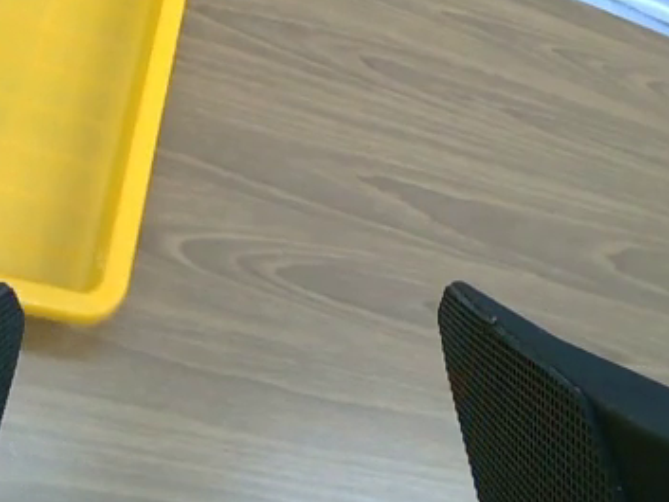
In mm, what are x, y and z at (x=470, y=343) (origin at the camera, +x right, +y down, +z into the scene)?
(24, 16, 135)

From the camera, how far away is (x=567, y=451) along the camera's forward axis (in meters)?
0.095

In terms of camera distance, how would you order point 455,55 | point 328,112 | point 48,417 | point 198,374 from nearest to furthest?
point 48,417
point 198,374
point 328,112
point 455,55

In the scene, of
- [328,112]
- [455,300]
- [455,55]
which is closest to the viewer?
[455,300]

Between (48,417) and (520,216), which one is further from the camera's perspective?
(520,216)

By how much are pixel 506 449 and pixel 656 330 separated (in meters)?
0.454

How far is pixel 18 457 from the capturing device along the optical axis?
334 millimetres

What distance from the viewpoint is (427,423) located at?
43.0cm

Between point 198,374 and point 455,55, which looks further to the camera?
point 455,55

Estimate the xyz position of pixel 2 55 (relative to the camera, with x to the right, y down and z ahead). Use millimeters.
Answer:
(-188, -111, 399)

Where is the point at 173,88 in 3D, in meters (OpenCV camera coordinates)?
(-0.098, -0.099, 0.439)

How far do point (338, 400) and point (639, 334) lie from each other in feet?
0.756

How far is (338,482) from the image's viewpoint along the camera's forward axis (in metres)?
0.396

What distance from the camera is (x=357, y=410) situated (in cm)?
41.5

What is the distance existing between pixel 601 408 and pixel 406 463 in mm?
340

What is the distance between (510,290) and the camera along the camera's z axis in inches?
19.24

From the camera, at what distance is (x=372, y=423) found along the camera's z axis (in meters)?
0.415

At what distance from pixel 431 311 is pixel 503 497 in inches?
13.37

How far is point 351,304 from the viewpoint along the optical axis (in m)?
0.437

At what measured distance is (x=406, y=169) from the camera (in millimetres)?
491

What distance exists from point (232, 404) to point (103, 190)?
0.441 feet

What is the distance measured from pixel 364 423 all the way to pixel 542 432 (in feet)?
1.045

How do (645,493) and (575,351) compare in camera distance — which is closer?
(645,493)
